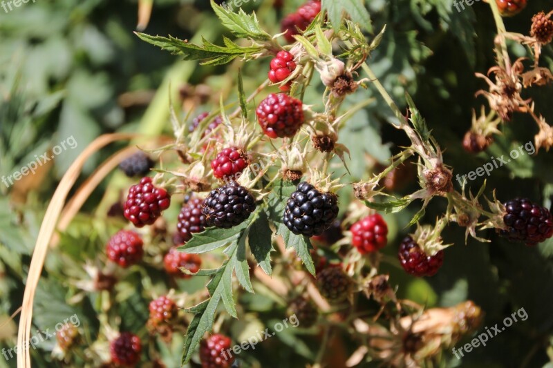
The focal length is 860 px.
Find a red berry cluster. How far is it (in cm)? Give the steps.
Position in the image: (145, 203)
Endpoints: (130, 221), (158, 188)
Apparent size = √((158 − 130)² + (221 − 188)²) = 43 px
Real size ≈ 1.6 cm
Depth = focal length × real size ÷ apparent size = 860 × 1.6 ÷ 43 = 32.0 cm
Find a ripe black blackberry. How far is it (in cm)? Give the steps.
Position in the image: (310, 210)
Endpoints: (284, 222), (337, 198)
Apparent size = √((337 − 284)² + (222 − 198)²) = 58 px
Real size ≈ 1.9 cm
Depth = focal length × real size ÷ apparent size = 860 × 1.9 ÷ 58 = 28.2 cm
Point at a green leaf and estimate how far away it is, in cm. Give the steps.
Position in the image: (201, 51)
Endpoints: (136, 34), (258, 51)
Apparent size = √((258 − 136)² + (51 − 34)²) = 123 px
Real size ≈ 4.3 cm
Depth = focal length × real size ÷ apparent size = 860 × 4.3 ÷ 123 = 30.1 cm
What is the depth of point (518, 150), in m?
0.354
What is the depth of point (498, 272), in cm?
38.9
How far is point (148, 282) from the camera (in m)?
0.389
